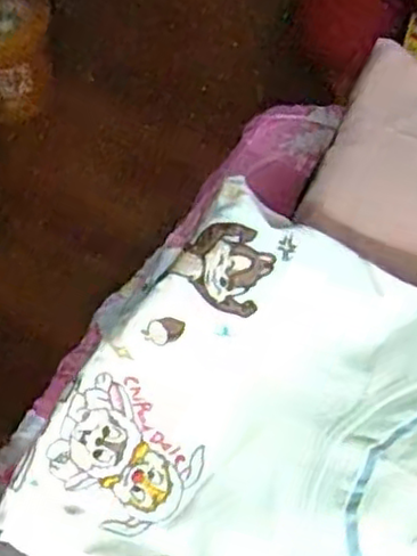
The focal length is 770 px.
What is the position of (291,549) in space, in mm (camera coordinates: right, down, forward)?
(40, 133, 362)

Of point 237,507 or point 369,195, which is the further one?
point 369,195

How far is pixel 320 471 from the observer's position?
380 millimetres

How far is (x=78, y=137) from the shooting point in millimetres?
1633

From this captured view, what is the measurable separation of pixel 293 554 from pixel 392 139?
0.368 m

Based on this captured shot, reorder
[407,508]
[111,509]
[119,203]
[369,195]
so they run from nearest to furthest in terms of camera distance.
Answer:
[407,508] < [111,509] < [369,195] < [119,203]

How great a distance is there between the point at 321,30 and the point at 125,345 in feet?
3.660

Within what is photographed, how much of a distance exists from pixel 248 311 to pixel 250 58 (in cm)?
119.2

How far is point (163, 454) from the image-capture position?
0.407m

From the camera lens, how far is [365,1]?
128.3 cm

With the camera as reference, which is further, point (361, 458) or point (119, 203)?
point (119, 203)

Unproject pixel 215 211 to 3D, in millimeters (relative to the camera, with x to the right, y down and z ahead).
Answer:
(4, -35, 414)

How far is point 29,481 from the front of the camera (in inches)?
15.13

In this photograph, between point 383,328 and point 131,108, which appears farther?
point 131,108

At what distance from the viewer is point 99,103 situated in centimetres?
165.0

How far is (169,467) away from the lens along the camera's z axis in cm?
40.4

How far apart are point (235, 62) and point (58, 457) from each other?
1.255 metres

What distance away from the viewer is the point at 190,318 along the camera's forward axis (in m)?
0.408

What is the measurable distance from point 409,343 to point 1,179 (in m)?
1.207

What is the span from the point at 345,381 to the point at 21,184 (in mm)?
1213

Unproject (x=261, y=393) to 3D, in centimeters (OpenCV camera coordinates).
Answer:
(2.9, 6.3, 41.0)

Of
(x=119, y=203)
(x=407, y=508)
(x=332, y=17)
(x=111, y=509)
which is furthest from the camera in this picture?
(x=119, y=203)

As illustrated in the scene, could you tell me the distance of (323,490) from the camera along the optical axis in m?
0.373
